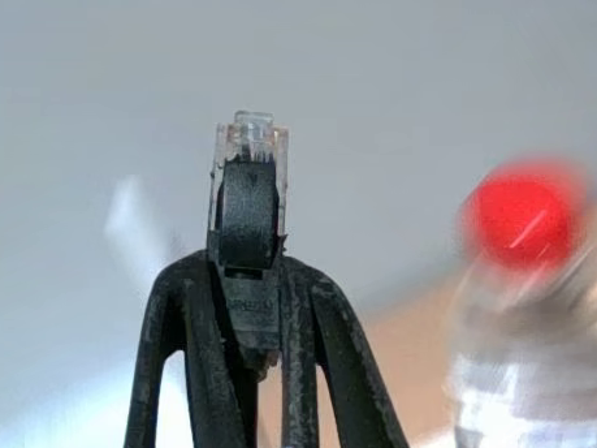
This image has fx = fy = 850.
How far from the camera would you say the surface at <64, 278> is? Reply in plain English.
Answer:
18.0 inches.
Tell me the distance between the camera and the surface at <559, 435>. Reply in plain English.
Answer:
That's 12.1 inches.
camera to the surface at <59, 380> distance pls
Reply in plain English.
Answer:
Maybe 19.2 inches.
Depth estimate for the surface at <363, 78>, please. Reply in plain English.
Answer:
I'd estimate 18.5 inches.
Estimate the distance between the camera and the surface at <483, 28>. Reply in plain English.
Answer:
It's about 19.1 inches away.
